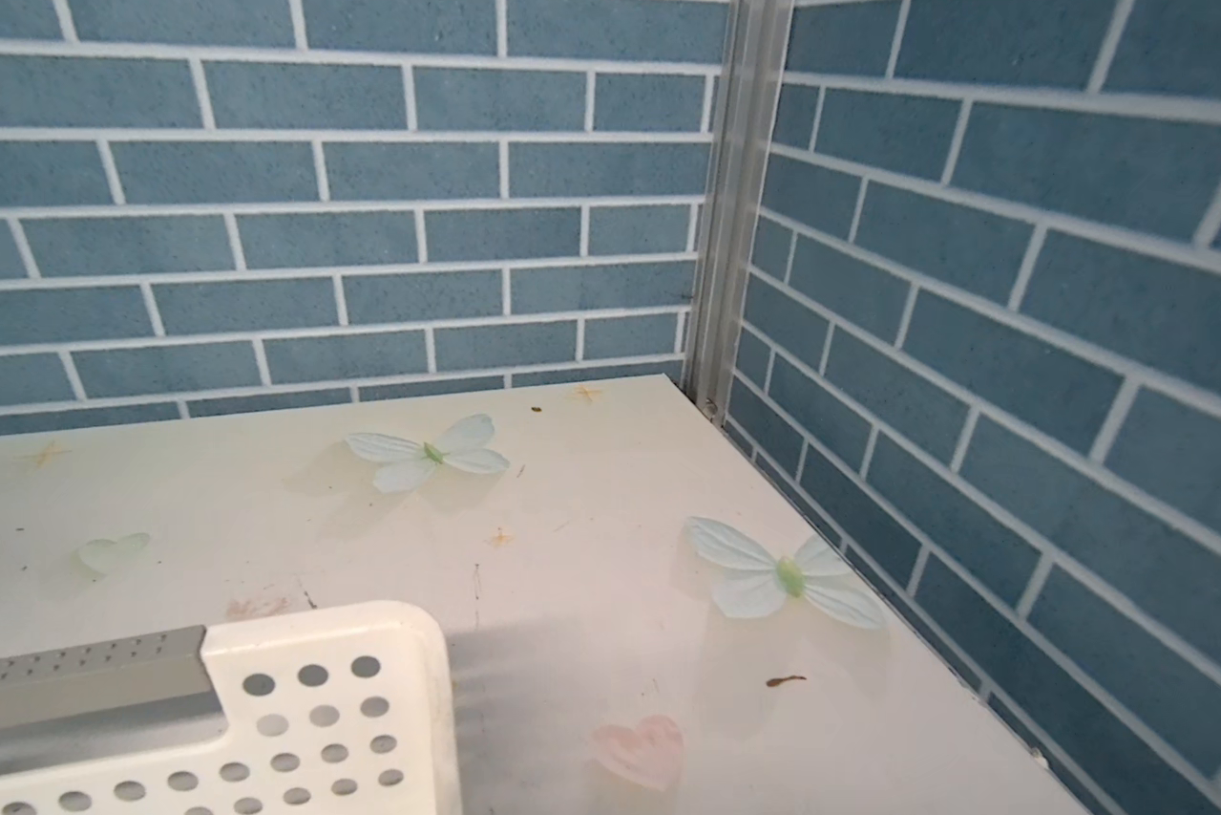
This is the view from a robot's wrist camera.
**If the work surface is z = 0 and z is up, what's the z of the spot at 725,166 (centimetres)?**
roughly 15.5 centimetres

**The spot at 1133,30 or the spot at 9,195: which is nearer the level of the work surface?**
the spot at 9,195

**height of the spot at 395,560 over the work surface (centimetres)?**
roughly 0.0 centimetres

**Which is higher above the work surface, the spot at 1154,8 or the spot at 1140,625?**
the spot at 1154,8

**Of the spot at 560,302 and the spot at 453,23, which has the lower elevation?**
the spot at 560,302

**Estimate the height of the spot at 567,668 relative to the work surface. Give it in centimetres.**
roughly 0.0 centimetres

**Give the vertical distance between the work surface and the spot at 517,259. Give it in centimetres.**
roughly 9.6 centimetres

